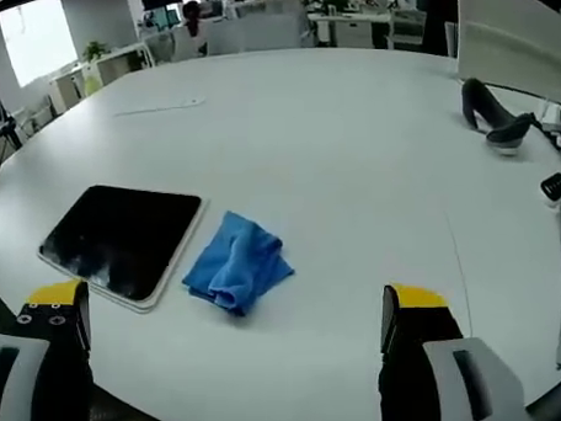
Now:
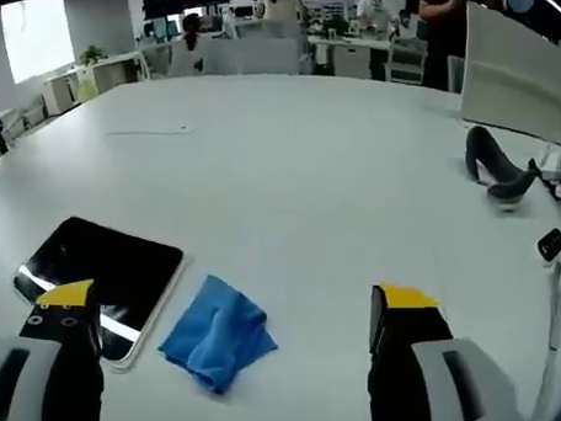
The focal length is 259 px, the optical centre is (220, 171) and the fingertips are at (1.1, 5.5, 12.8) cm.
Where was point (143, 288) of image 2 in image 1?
[164, 235]
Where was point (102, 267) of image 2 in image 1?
[125, 224]
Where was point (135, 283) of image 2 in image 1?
[157, 232]
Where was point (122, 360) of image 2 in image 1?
[147, 299]
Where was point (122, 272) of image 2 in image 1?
[144, 225]
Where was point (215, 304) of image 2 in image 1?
[233, 233]
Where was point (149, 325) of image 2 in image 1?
[172, 265]
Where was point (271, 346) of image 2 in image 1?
[287, 271]
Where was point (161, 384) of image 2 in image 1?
[185, 316]
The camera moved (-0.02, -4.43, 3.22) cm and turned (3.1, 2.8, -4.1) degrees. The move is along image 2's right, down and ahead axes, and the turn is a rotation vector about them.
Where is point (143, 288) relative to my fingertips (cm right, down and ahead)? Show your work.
Match in image 1: (164, 235)
Lens distortion: too large to triangulate
Depth ≈ 25.3 cm
Right of the camera ≈ -8.4 cm
Down from the camera ≈ 12.7 cm
Offset = (right, down, depth) - fingertips = (-8.4, 12.7, 25.3) - (1.1, 5.5, 12.8) = (-9.5, 7.2, 12.5) cm
Between the fingers? no
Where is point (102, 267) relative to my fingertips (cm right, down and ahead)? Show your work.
Match in image 1: (125, 224)
Lens distortion: too large to triangulate
Depth ≈ 28.1 cm
Right of the camera ≈ -14.5 cm
Down from the camera ≈ 11.9 cm
Offset = (right, down, depth) - fingertips = (-14.5, 11.9, 28.1) - (1.1, 5.5, 12.8) = (-15.6, 6.4, 15.3) cm
Between the fingers? no
